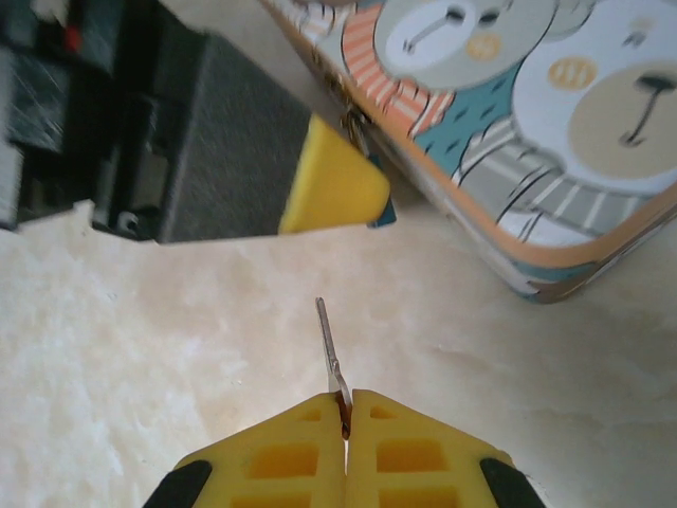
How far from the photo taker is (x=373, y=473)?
61 millimetres

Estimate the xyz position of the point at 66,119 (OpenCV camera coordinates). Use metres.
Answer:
(-0.061, -0.031, 0.092)

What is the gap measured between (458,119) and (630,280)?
0.295 ft

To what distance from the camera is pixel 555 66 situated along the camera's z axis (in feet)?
0.304

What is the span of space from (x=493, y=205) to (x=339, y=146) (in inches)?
1.92

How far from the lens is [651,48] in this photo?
3.36 inches

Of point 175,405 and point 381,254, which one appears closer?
point 381,254

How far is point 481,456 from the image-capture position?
65 mm

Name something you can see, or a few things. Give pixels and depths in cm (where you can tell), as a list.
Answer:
- key (329, 345)
- padlock (383, 218): 15.2 cm
- silver shackle (357, 129)

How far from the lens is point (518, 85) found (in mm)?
95

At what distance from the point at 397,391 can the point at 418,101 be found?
0.354ft

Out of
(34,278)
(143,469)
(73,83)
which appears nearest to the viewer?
(73,83)

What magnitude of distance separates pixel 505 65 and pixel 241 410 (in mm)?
167

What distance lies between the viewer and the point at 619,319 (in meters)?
0.136

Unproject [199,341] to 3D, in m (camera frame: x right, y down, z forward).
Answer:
(-0.069, 0.041, 0.207)

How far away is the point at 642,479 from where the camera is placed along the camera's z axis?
0.406ft

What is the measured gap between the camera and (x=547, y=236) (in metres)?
0.086

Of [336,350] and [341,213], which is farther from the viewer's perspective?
[336,350]
